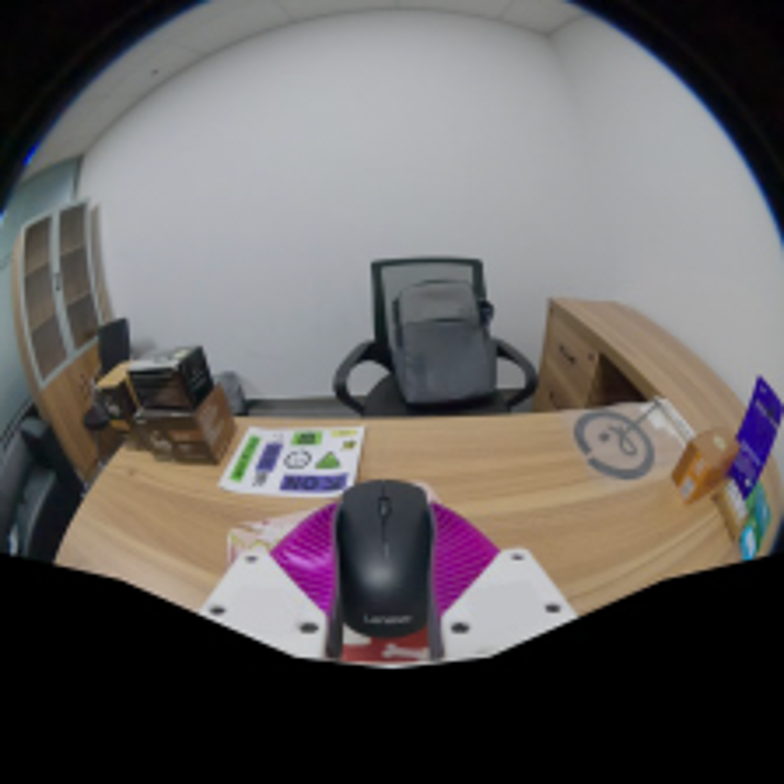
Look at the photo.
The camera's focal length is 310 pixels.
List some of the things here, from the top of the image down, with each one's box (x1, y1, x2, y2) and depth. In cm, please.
1. black office chair: [332, 259, 539, 416]; 108.3 cm
2. black backpack: [392, 280, 497, 406]; 96.6 cm
3. wooden drawer cabinet: [532, 304, 598, 413]; 97.7 cm
4. black box: [130, 346, 214, 410]; 33.3 cm
5. brown cardboard box: [133, 385, 234, 462]; 37.5 cm
6. white sticker sheet: [220, 427, 364, 497]; 41.8 cm

